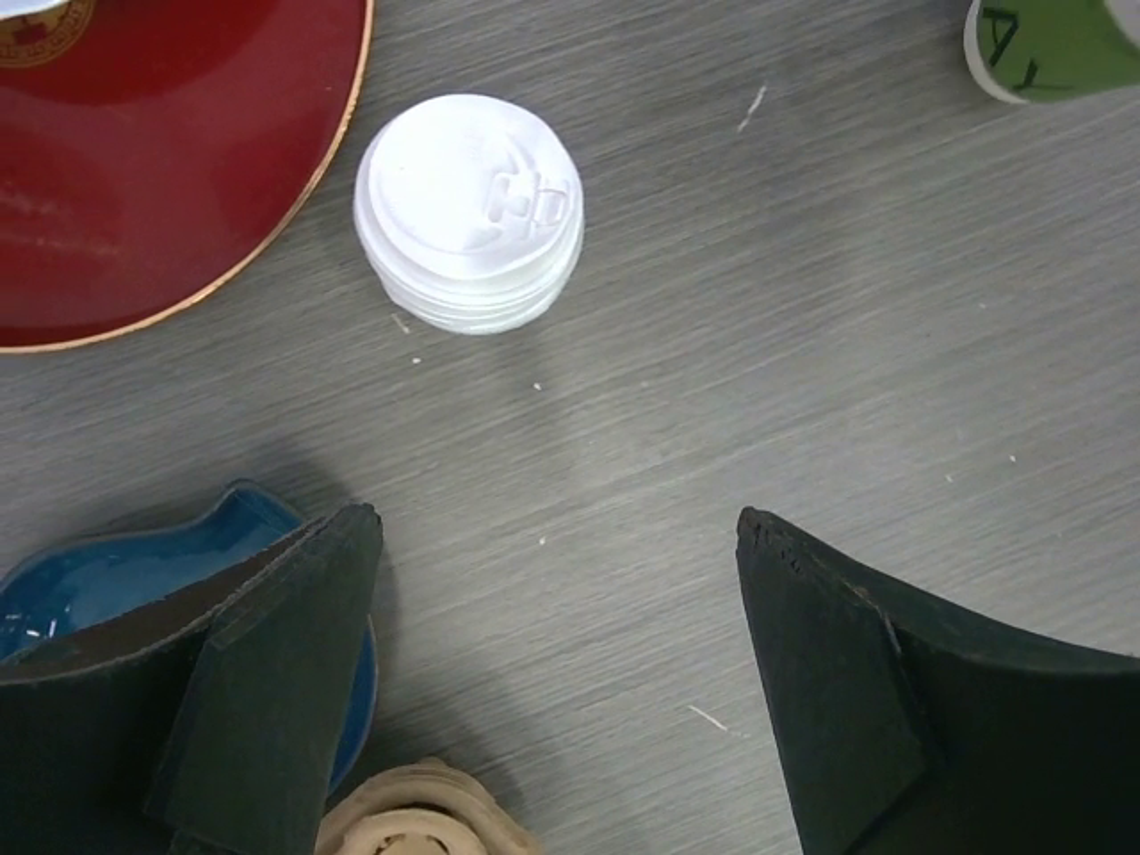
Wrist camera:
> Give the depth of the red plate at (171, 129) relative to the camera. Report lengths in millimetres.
293 mm.
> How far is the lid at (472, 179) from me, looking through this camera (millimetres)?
268 mm.
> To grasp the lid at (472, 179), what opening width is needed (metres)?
0.076 m.
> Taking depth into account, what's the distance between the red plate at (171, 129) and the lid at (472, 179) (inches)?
5.4 in.
